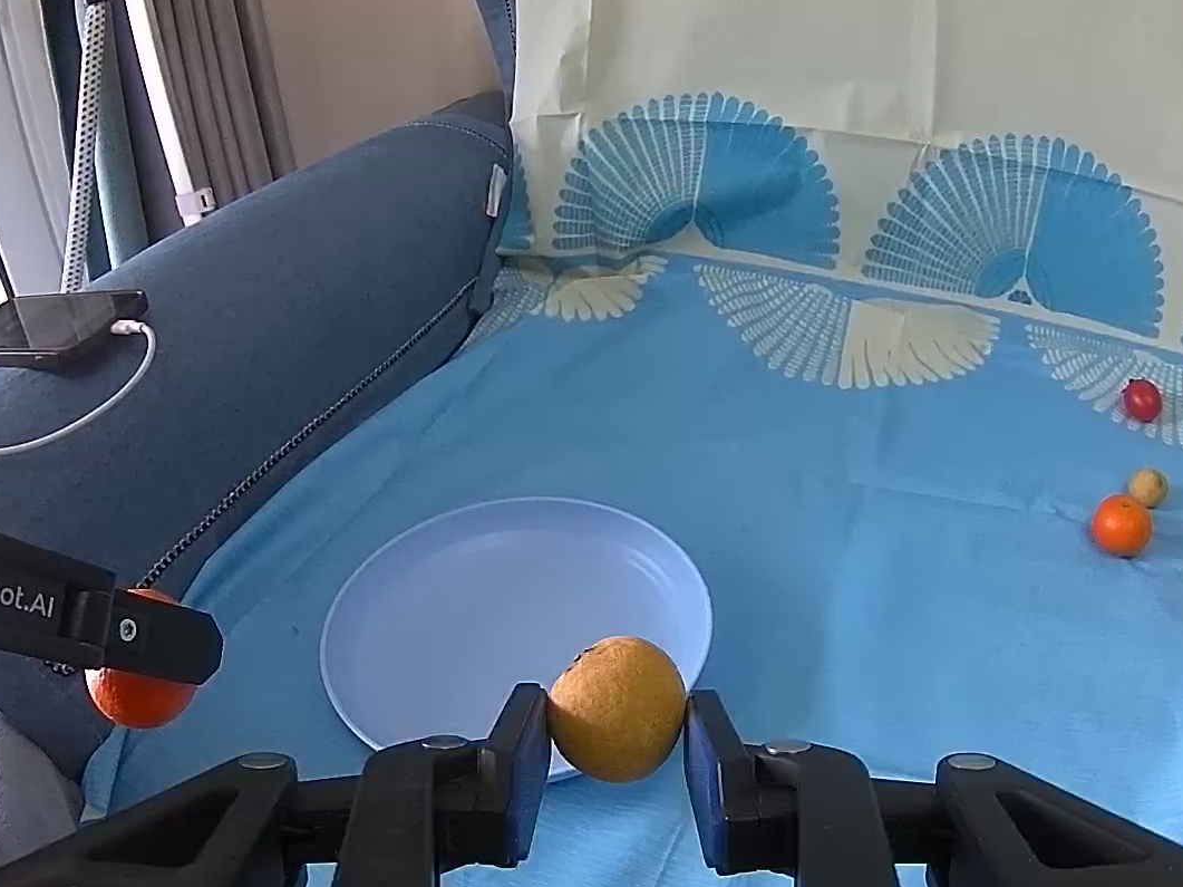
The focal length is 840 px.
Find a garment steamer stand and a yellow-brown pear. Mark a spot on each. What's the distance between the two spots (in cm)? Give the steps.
Garment steamer stand: at (94, 45), depth ≈ 65.1 cm
Yellow-brown pear: at (618, 709), depth ≈ 12.6 cm
Difference in the image plane ≈ 76.4 cm
Depth difference = 65.1 - 12.6 = 52.5 cm
Straight-line distance = √(difference in the image plane² + depth difference²) = √(76.4² + 52.5²) = 92.7 cm
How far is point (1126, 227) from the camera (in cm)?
58.2
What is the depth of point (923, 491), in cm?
49.8
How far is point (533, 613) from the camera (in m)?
0.436
